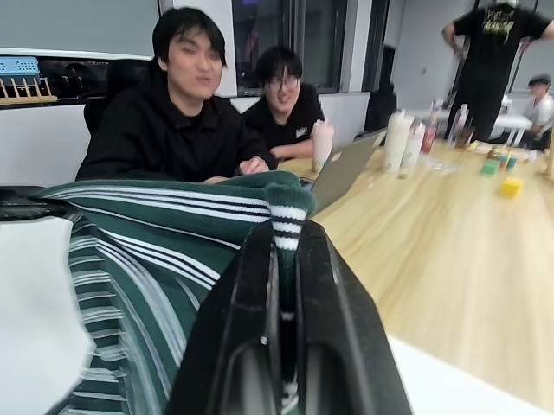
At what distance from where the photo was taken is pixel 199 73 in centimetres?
81.1

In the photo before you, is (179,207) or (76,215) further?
(76,215)

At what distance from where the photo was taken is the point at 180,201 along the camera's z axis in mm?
118

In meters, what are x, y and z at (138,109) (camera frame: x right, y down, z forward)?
(-0.446, -0.348, 0.835)

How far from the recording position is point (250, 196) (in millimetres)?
98

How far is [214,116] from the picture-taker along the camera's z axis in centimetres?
97.2

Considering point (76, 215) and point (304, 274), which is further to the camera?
point (76, 215)

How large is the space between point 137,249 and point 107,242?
3.5 centimetres

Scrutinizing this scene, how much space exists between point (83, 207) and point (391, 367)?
0.194 m

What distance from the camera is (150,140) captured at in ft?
2.780

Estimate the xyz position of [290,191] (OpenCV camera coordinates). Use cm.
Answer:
(0.3, -0.8, 8.0)

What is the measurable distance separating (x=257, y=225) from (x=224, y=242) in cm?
2.5

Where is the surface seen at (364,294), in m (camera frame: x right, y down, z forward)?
(0.021, 0.018, 0.064)

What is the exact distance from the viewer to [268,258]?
6.9cm

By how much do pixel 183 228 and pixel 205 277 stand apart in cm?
2.5

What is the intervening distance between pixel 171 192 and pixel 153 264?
45 mm

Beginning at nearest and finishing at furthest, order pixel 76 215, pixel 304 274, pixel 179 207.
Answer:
pixel 304 274 → pixel 179 207 → pixel 76 215

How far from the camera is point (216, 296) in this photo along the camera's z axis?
6.3 cm

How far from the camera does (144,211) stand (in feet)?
0.440

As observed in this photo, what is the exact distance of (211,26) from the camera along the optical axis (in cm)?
78.7

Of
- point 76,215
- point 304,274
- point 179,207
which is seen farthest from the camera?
point 76,215

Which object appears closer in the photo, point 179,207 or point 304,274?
point 304,274

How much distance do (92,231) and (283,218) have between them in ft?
0.517
